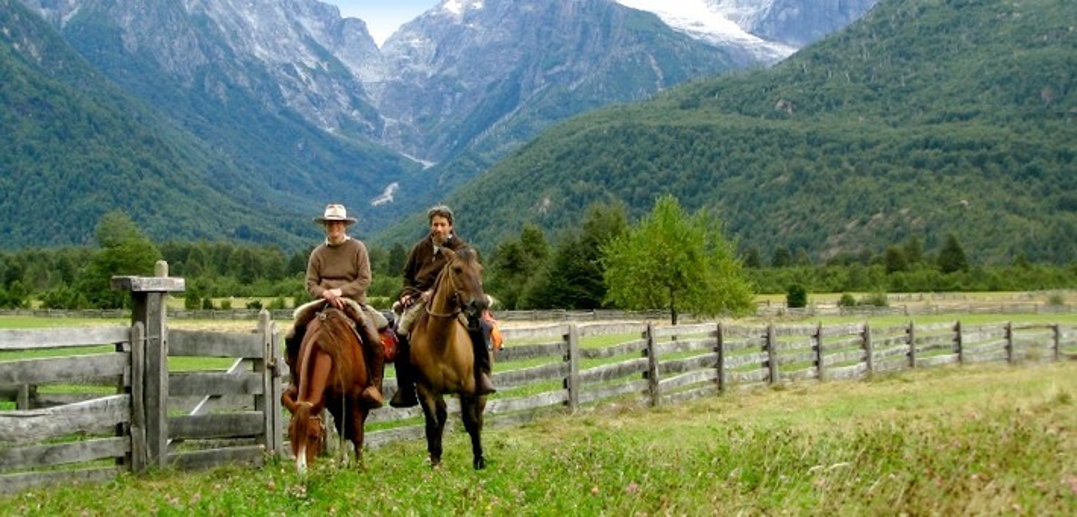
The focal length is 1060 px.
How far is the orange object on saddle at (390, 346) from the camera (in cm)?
1131.2
